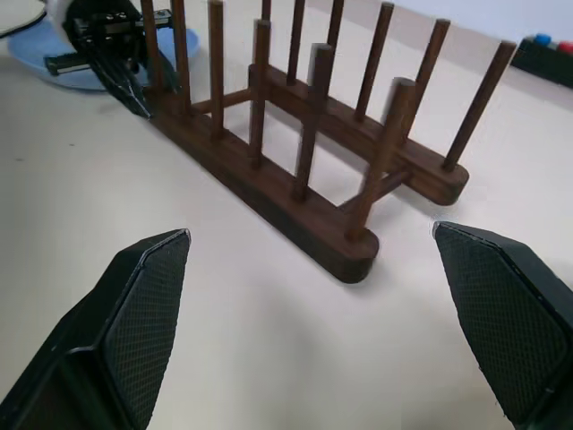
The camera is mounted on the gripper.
The spot at (544,53) vs the spot at (235,234): is the first one nearer the camera? (yes/no)
no
distance from camera to the spot at (297,184)? Round it. Write numbers in words.
eight inches
Estimate the camera's range to the spot at (253,179). Round it. Write numbers in words.
nine inches
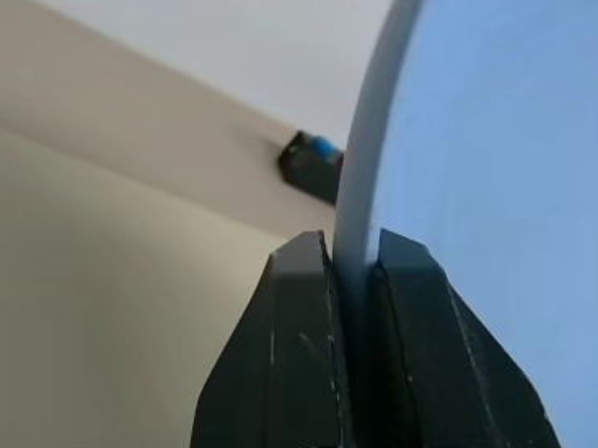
The spot at (536,287) vs the spot at (439,367): is the first one nearer the camera? (yes/no)
no
distance from camera to the spot at (444,336)? Round it. Write numbers in words.
three inches
Estimate the camera's range to the spot at (518,194). Round it. Write numbers in words.
five inches
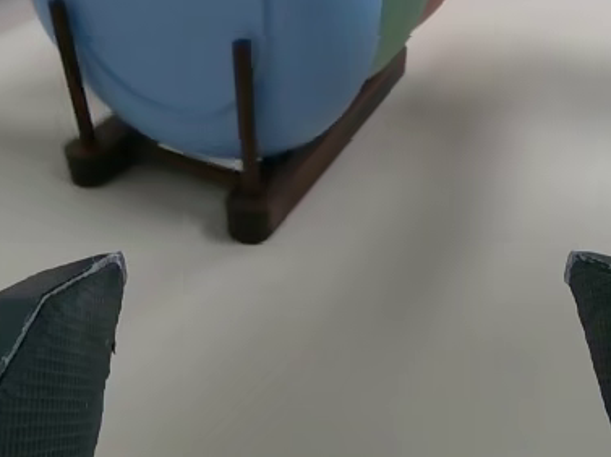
The spot at (311,47) vs the spot at (495,190): is the first one nearer the camera? (yes/no)
yes
distance from camera to the spot at (409,4)? Round it. Write numbers in words.
twelve inches
Estimate the camera's range to the spot at (339,67). Round it. Write numbers in words.
ten inches
